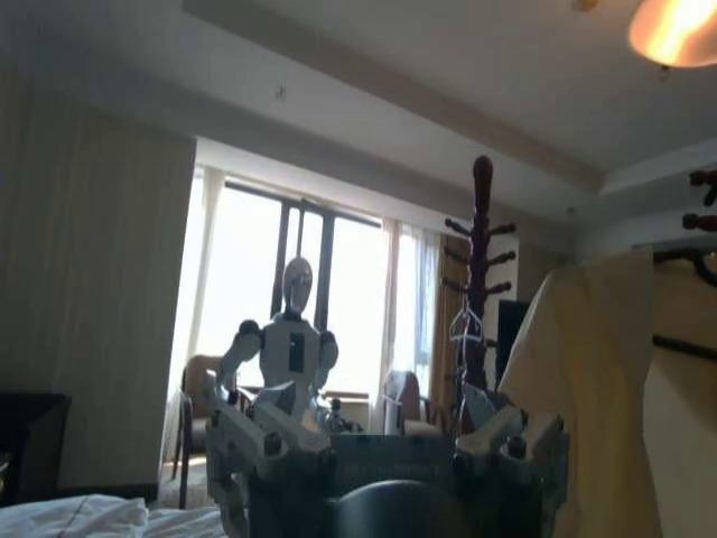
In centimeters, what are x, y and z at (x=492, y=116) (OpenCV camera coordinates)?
(110.2, -101.4, 313.9)

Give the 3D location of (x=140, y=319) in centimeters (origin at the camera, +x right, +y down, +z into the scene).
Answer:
(-181.4, 28.7, 293.1)

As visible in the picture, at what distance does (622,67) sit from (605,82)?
0.152 meters

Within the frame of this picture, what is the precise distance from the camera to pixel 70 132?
277.8 centimetres

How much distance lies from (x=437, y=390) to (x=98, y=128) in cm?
435.7

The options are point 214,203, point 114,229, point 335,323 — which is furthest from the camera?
point 335,323

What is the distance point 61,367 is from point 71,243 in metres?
0.693

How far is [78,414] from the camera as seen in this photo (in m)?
2.689

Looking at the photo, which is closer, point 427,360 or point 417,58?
point 417,58

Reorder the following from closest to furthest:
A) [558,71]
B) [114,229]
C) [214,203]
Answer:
1. [558,71]
2. [114,229]
3. [214,203]

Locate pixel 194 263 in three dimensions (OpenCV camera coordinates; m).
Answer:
(-1.842, -0.072, 3.931)

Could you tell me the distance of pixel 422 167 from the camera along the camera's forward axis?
152.89 inches

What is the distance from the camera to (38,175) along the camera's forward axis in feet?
8.764

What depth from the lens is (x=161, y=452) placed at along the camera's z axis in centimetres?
291.1

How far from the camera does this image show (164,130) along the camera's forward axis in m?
3.108

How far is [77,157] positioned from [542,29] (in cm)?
340.5

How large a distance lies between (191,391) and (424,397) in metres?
2.932

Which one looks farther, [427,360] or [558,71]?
[427,360]

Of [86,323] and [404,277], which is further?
[404,277]

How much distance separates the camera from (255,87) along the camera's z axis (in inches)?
114.29

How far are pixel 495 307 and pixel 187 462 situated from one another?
4.014 m

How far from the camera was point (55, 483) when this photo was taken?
8.535ft

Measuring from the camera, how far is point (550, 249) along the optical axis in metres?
5.108
